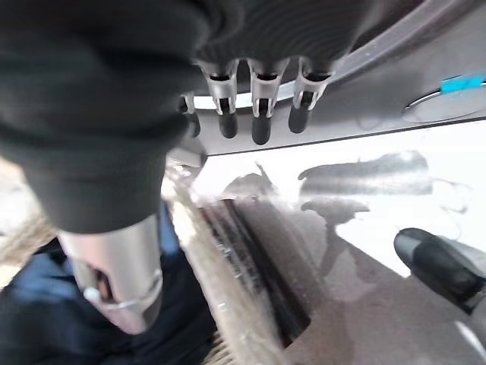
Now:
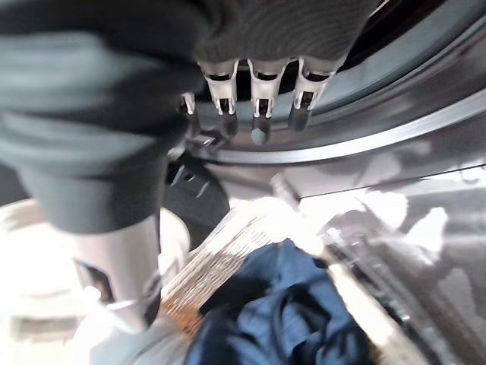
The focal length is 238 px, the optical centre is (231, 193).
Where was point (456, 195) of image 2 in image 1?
[327, 164]
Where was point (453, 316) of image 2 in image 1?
[311, 261]
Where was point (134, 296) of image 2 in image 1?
on the gripper
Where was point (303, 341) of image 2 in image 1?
hidden
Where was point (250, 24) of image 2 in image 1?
on the gripper
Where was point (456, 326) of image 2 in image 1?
[312, 269]
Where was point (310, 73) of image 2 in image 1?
on the gripper
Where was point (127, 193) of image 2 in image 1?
on the gripper
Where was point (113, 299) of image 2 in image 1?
on the gripper
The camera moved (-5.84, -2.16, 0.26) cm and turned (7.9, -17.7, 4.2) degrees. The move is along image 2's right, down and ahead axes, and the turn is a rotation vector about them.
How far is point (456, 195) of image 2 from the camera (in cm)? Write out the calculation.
Match in image 1: (327, 164)
Lens distortion: small
With the camera's turn undone = (327, 164) rotated by (-7.9, 17.7, -4.2) degrees = (425, 183)
Parallax in x = 425 - 456 = -31 px
Pixels from centre = 425 - 231 = 194 px
Depth = (focal length * move right - pixels from centre * move ahead) / parallax = (238 * (-5.84) - 194 * 0.26) / (-31) = (-1389.92 - 50.44) / (-31) = -1440.36 / (-31) = 46.5 cm
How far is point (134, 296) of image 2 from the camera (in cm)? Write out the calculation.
Match in image 1: it moves with the camera, so can't triangulate
Estimated depth ≈ 7.6 cm
